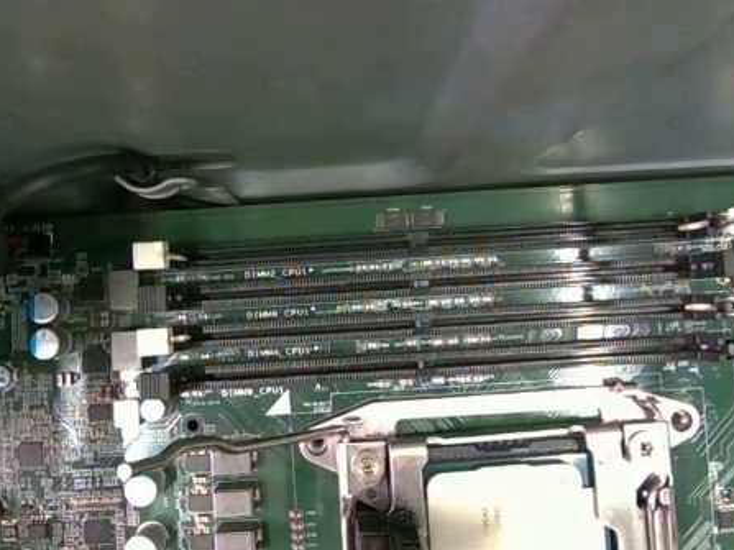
Query: Would you say the locking lever @ (242, 445) sits under 36 cm away from the camera?
Result: Yes
Query: How far off is the locking lever @ (242, 445) from point (58, 92), in centimeters? No need to be exact. Digits only.
Result: 10
Query: How far away does point (192, 453) sit from the point where this was shot, in centimeters? No need to be exact. Digits only.
Result: 17
Query: closest to cam between point (424, 138) and point (91, 232)?
Result: point (424, 138)
Query: Report the point-to-point distance between point (229, 284) and point (192, 453). Give it in centimeters. No need to be exact. Digits only.
Result: 4
Query: Depth to point (605, 465), please. Give it in centimeters. No need to be exact. Digits only.
Result: 16
Query: depth of point (58, 92)
Give it in centimeters. No need to be exact. Digits only.
Result: 9
Query: Checking: how far is point (91, 232) from point (664, 389), in centimeters? No need to be exact. Digits only.
Result: 16
